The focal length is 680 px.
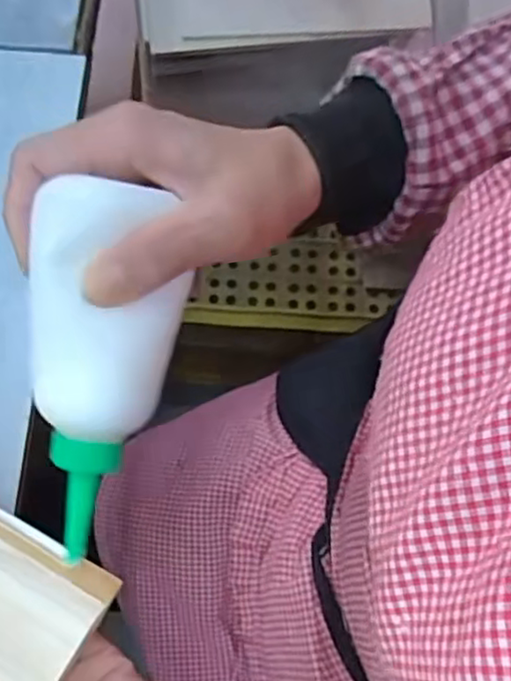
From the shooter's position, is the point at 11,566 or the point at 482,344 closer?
the point at 482,344

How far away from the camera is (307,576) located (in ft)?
1.278

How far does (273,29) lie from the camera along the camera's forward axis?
504 millimetres

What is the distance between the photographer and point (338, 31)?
0.512 m

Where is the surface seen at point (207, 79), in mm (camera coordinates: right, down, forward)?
(-41, -197, 550)

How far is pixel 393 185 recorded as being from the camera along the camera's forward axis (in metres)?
0.325

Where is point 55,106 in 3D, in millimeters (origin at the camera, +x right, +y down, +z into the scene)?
(-126, -143, 429)

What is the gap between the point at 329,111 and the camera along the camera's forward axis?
31.8cm

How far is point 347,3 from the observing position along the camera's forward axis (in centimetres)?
51.6

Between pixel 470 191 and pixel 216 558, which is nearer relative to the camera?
pixel 470 191

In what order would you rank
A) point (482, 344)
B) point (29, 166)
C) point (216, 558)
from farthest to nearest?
1. point (216, 558)
2. point (29, 166)
3. point (482, 344)

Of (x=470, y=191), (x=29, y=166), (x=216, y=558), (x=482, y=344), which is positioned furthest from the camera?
(x=216, y=558)

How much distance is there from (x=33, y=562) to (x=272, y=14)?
1.318ft

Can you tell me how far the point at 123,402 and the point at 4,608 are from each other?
10.5 cm

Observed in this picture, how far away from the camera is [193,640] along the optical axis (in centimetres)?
47.5

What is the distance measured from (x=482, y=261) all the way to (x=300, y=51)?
1.184 feet

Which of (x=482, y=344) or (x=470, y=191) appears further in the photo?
(x=470, y=191)

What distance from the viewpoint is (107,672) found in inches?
11.72

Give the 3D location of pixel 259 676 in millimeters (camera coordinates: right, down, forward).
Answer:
(2, 229, 444)

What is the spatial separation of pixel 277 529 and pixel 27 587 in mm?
192

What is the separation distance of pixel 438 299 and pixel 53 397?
0.148m

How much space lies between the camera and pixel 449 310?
8.85 inches

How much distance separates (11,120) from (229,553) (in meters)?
0.316
